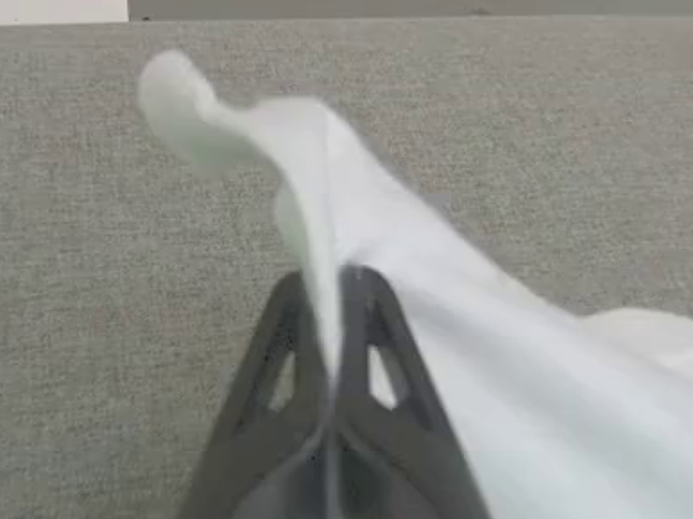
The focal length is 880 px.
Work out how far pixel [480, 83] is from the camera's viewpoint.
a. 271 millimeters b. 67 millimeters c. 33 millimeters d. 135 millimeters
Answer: a
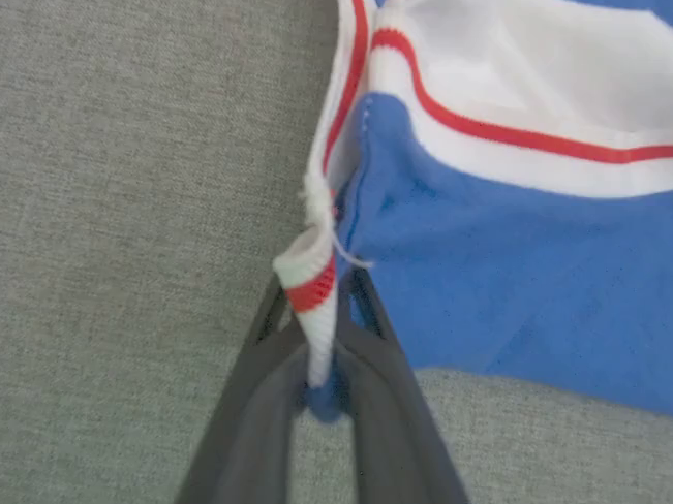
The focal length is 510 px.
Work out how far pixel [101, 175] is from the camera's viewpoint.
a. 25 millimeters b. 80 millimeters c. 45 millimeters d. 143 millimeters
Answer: d
